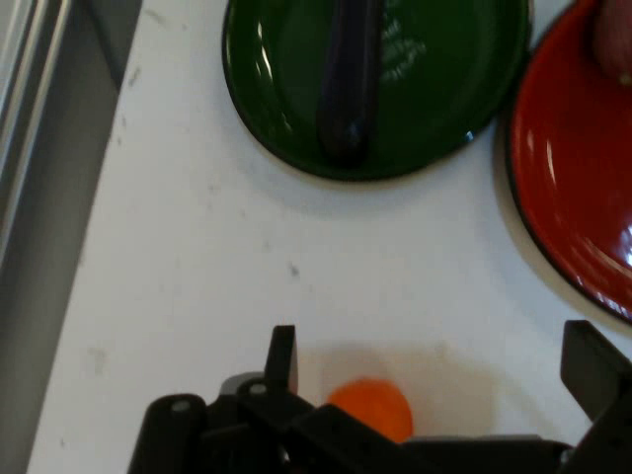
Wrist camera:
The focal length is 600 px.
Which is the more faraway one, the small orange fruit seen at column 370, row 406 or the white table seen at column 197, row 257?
The white table
